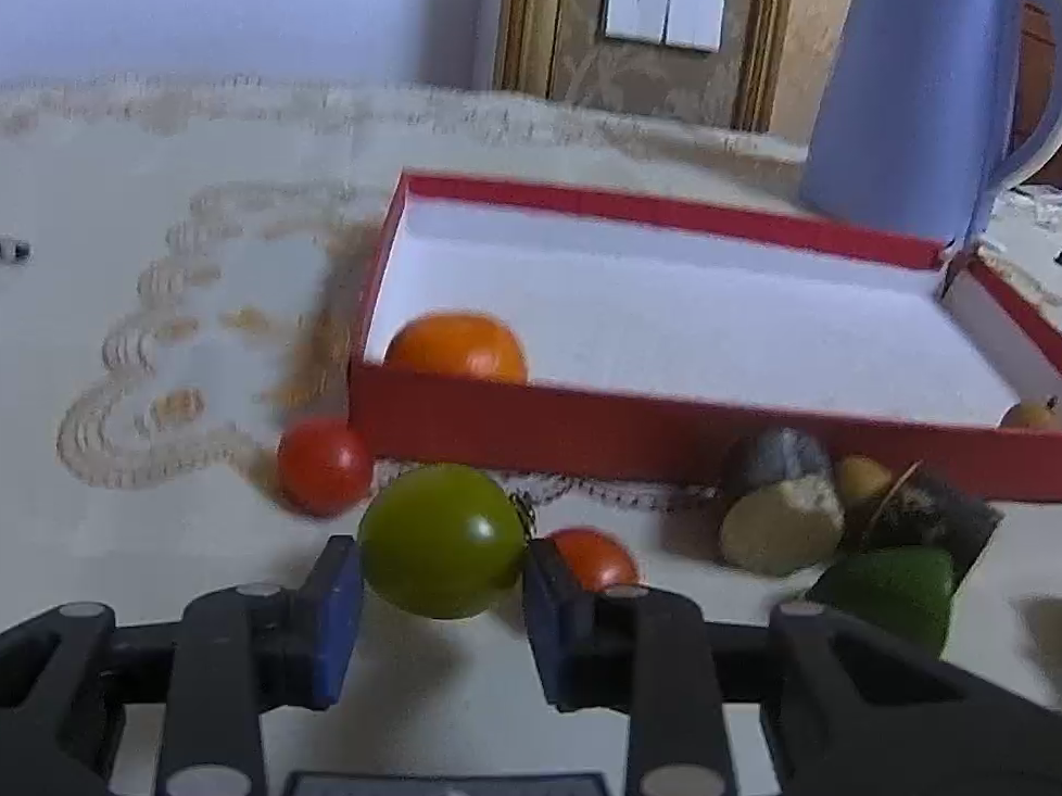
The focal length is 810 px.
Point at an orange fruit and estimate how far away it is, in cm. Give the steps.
Position in the image: (455, 344)
Opposite edges: (396, 336), (522, 351)
Apparent span = sqrt((522 - 396)**2 + (351 - 336)**2) = 127 px
Physical span ~ 4.0 cm
Distance from the camera = focal length * physical span / apparent span = 810 * 4.0 / 127 = 25.5 cm
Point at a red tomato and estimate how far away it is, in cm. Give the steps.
Position in the image: (321, 457)
Opposite edges: (324, 417), (324, 517)
Apparent span = 517 - 417 = 100 px
Physical span ~ 2.8 cm
Distance from the camera = focal length * physical span / apparent span = 810 * 2.8 / 100 = 22.7 cm
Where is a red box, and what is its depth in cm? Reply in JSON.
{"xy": [647, 311], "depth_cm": 35.7}
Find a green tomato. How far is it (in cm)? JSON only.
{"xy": [443, 535], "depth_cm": 14.2}
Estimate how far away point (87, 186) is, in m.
0.443
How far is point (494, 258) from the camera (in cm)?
39.2
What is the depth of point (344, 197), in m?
0.452
